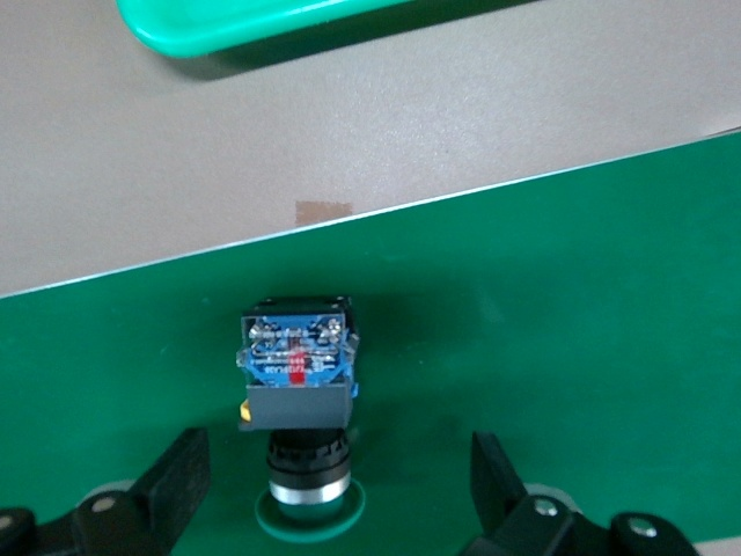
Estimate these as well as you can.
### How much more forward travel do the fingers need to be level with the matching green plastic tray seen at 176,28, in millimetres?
approx. 58mm

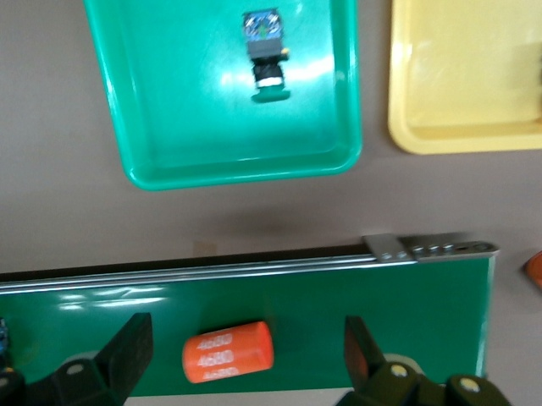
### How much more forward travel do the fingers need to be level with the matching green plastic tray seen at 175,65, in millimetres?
approx. 198mm

